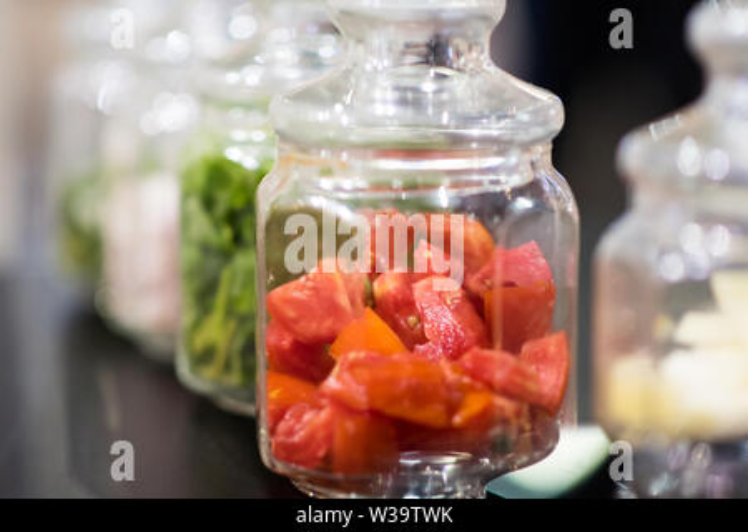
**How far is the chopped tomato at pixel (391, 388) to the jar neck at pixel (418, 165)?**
Estimated: 7.5 cm.

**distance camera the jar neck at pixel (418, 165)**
Looks like 60.1 cm.

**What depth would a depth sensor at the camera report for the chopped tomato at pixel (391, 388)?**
The chopped tomato at pixel (391, 388) sits about 57.8 cm away.

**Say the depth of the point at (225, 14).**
Looks like 76.5 cm.

